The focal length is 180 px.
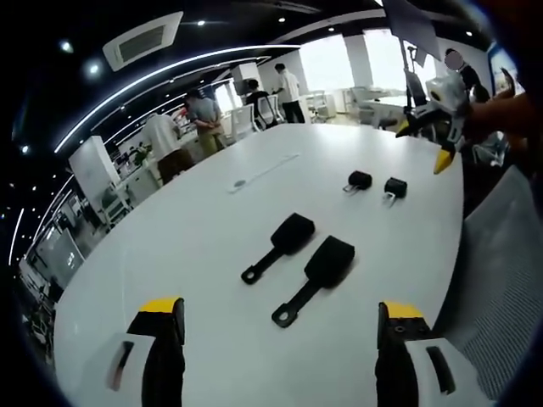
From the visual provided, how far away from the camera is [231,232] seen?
0.402 m

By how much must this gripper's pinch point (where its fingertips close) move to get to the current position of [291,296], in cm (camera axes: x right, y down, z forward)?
(1.4, 6.4, 13.9)

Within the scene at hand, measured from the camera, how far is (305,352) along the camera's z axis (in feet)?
0.605

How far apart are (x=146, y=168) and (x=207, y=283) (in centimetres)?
295.9

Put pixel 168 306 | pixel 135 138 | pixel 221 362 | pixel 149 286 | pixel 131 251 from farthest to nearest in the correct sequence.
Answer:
pixel 135 138 > pixel 131 251 > pixel 149 286 > pixel 221 362 > pixel 168 306

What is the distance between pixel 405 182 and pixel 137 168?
3.409 m

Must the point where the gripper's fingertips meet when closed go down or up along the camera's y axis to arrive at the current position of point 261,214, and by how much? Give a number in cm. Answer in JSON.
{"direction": "up", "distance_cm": 6.1}

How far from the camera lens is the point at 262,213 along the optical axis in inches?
16.76

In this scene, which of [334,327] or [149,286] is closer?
[334,327]

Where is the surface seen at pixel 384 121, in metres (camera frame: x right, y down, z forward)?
(1.357, -1.222, 1.814)

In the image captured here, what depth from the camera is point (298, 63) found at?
11.895 feet

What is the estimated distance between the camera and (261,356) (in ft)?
0.626

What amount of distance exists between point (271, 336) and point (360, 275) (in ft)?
0.521

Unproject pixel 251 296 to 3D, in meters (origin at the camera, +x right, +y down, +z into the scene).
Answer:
(-0.046, 0.131, 0.270)

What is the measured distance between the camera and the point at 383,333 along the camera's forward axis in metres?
0.066

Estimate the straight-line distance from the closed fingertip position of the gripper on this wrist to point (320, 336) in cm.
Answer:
14.0

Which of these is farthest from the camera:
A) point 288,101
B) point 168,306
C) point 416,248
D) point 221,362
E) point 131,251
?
point 288,101

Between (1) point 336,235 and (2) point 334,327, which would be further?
(1) point 336,235

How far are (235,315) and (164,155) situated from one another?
262.2 cm

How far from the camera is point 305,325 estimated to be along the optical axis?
0.706 ft

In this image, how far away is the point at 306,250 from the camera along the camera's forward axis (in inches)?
12.30

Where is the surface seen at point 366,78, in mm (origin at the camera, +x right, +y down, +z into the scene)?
(2019, -3197, 2908)

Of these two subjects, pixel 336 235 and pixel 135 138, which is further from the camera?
pixel 135 138

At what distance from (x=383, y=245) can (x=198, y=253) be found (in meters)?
0.383

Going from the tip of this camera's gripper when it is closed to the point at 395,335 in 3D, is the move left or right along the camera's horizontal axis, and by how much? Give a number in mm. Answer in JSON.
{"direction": "right", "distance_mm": 49}

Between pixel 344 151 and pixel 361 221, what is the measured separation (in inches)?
14.04

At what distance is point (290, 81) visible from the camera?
9.388ft
